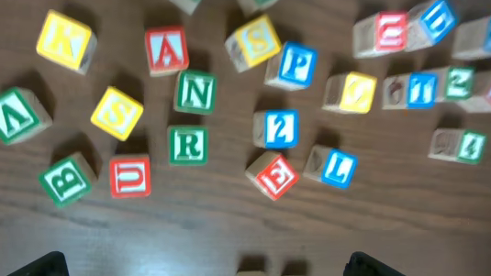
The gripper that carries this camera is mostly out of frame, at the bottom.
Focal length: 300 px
Gripper needs to go left or right to reach the cube at (x=117, y=114)?
Answer: left
The wooden block at (x=68, y=179) is to the right of the end effector, true?
Answer: Nope.
How much further along its pointing direction must the tool tip go to reach the level of the wooden block at (x=68, y=179), in centimetres? Roughly is fine. Digits only.
Answer: 13
